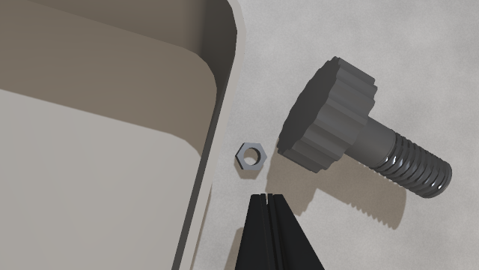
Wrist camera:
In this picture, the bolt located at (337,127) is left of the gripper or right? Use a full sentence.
The side of the gripper that the bolt located at (337,127) is on is the right.
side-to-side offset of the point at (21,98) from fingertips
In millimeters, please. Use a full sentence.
In the left-right direction, the point at (21,98) is displaced from the claw by 107 millimeters to the left.
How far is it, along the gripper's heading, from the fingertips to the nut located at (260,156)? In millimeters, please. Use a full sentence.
The nut located at (260,156) lies ahead of the gripper tips, along the gripper axis, by 27 millimeters.
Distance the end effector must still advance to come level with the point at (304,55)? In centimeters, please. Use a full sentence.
Measured along the approach axis, the fingertips are short of the point at (304,55) by 6.2 centimeters.
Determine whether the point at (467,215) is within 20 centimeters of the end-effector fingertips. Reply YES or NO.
YES
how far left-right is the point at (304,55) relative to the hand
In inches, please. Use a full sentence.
With respect to the gripper tips, the lateral displacement of the point at (304,55) is 0.9 inches to the right.
